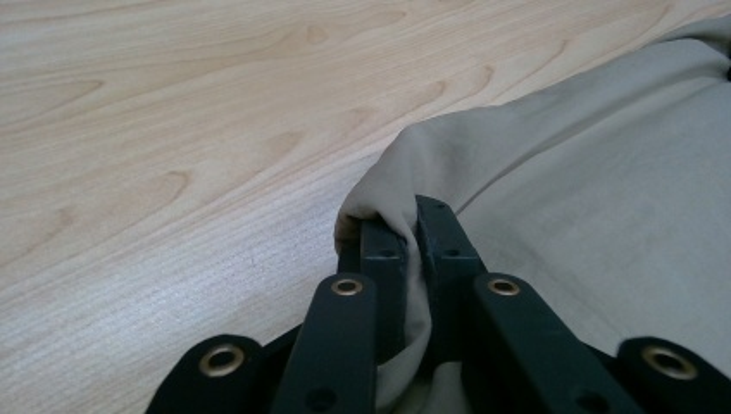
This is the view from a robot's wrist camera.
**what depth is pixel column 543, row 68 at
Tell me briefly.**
In this image, the depth of pixel column 543, row 68 is roughly 0.216 metres.

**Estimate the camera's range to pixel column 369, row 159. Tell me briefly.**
Pixel column 369, row 159 lies at roughly 0.168 metres from the camera.

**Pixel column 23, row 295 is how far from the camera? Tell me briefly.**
From the viewpoint of this photo, pixel column 23, row 295 is 0.122 metres away.

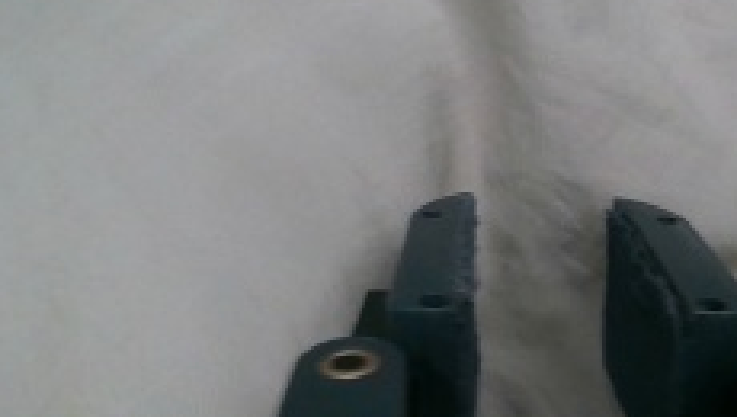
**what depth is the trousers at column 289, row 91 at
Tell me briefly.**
In this image, the depth of the trousers at column 289, row 91 is roughly 0.122 metres.

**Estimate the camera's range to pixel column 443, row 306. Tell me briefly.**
Pixel column 443, row 306 lies at roughly 0.076 metres from the camera.

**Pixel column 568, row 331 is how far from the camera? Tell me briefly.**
From the viewpoint of this photo, pixel column 568, row 331 is 0.093 metres away.

